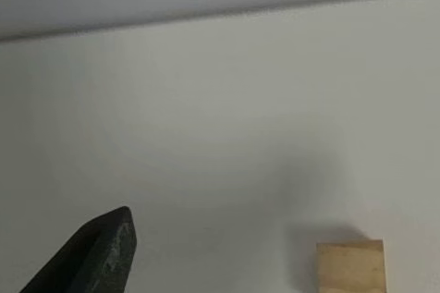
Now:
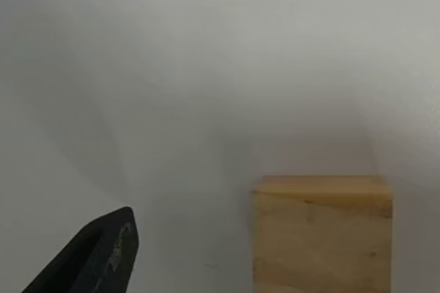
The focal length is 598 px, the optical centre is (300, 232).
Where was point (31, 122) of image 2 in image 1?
[200, 239]
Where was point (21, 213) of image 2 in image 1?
[190, 288]
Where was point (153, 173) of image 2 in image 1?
[262, 261]
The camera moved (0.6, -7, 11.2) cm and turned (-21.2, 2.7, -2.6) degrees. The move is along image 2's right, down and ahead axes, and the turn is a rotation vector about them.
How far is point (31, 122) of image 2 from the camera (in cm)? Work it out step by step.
In image 1: (200, 239)
Lens distortion: small
Corrected for the turn = (200, 239) rotated by (21.2, -2.7, 2.6) degrees = (168, 1)
Disparity in x = 168 - 31 = 137 px
Pixels from centre = 168 - 300 = -132 px
Depth = (focal length * move right - pixels from centre * move ahead) / disparity = (598 * 0.6 - (-132) * 11.2) / 137 = (358.8 - (-1478.4)) / 137 = 1837.2 / 137 = 13.4 cm
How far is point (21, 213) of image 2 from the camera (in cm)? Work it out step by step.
In image 1: (190, 288)
Lens distortion: small
Corrected for the turn = (190, 288) rotated by (21.2, -2.7, 2.6) degrees = (158, 56)
Disparity in y = 56 - 213 = -157 px
Pixels from centre = 56 - 232 = -176 px
Depth = (focal length * move down - pixels from centre * move ahead) / disparity = (598 * (-7) - (-176) * 11.2) / (-157) = (-4186 - (-1971.2)) / (-157) = -2214.8 / (-157) = 14.1 cm
